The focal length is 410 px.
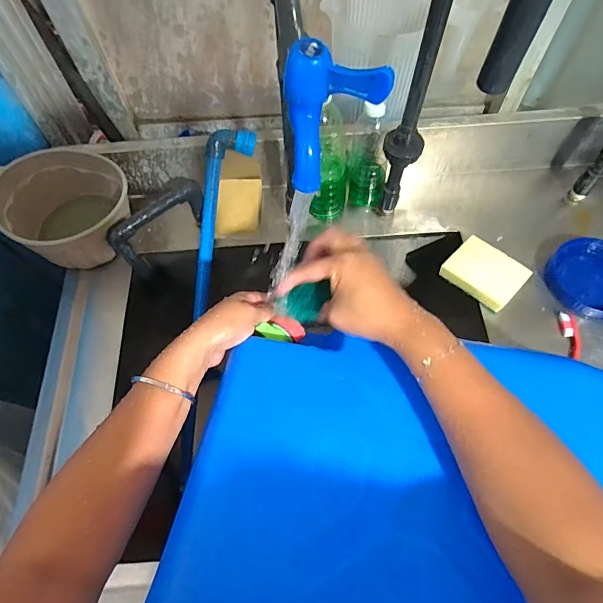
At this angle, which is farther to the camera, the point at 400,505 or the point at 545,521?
the point at 400,505

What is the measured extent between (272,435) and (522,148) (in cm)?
61.5

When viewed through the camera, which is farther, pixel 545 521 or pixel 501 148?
pixel 501 148

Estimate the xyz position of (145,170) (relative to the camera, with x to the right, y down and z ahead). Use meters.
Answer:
(-0.251, -0.211, 0.669)

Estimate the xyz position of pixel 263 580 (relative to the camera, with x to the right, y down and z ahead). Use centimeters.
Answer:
(-2.9, 21.3, 31.6)

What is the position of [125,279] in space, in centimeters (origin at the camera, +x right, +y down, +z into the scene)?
(-28.4, -3.5, 66.8)

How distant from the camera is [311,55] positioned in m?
0.240

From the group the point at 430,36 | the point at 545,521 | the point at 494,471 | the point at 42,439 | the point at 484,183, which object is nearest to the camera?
the point at 545,521

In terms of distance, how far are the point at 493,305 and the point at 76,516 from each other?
1.768ft

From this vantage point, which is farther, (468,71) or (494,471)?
(468,71)

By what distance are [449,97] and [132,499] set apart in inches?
30.05

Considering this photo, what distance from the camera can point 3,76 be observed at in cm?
57.4

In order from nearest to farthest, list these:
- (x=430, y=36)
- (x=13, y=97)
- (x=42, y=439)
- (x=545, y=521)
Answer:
(x=545, y=521) → (x=430, y=36) → (x=42, y=439) → (x=13, y=97)

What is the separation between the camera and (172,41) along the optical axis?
2.082 ft

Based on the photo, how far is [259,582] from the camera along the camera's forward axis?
0.316 metres

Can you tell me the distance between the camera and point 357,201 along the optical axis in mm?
688

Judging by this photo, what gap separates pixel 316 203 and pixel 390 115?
6.50 inches

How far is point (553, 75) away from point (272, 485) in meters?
0.752

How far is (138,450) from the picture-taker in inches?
13.87

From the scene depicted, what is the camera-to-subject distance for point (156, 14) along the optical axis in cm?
60.0

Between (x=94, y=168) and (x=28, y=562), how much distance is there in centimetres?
57.0

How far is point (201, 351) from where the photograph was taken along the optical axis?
402 millimetres

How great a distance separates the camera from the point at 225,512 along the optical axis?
1.119ft
